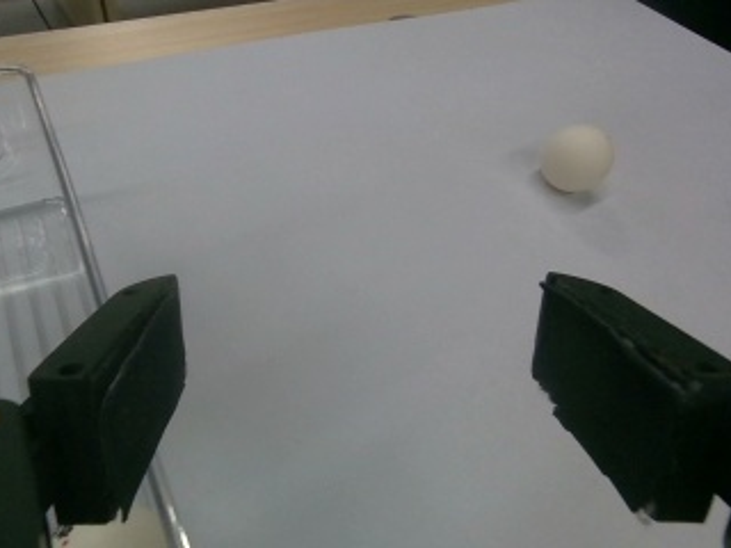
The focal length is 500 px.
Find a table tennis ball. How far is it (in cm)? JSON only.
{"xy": [579, 154], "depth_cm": 28.2}
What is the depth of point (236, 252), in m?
0.245
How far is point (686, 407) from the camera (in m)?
0.061
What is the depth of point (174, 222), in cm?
25.2
